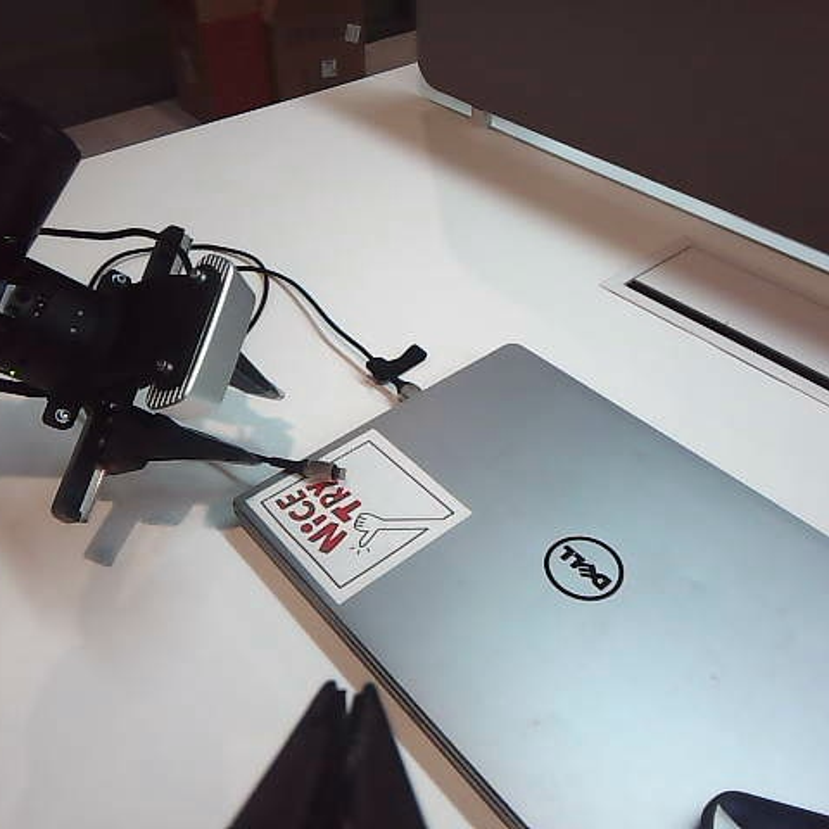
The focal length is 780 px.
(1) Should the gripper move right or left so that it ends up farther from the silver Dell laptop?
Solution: Left
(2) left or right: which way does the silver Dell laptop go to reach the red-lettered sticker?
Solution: Left
